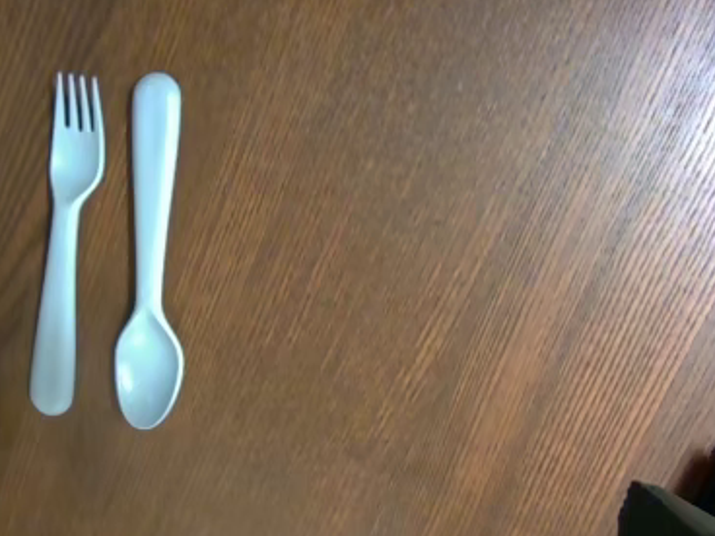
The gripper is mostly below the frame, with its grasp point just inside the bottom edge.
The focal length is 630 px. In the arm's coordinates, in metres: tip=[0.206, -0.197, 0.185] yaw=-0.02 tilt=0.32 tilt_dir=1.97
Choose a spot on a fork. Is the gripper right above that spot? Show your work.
Fork: pixel (76, 167)
Going straight down, the gripper lands at: (344, 309)
Offset right in the picture ≈ -0.123 m
Offset up in the picture ≈ 0.065 m
Picture right, in the arm's axes = (cos(yaw), sin(yaw)) = (cos(-0.02), sin(-0.02)) = (1.000, -0.020)
Picture up, in the arm's axes = (-sin(yaw), cos(yaw)) = (0.020, 1.000)
Move = offset right * picture right + offset up * picture up = -0.123 * (1.000, -0.020) + 0.065 * (0.020, 1.000) = (-0.122, 0.067) m
Target = tip + move = (0.206, -0.197) + (-0.122, 0.067) = (0.084, -0.130) m
Length of the move = sqrt((-0.122)^2 + 0.067^2) = 0.139 m
Lined up (within 0.02 m)? 0.139 >= 0.02, so no
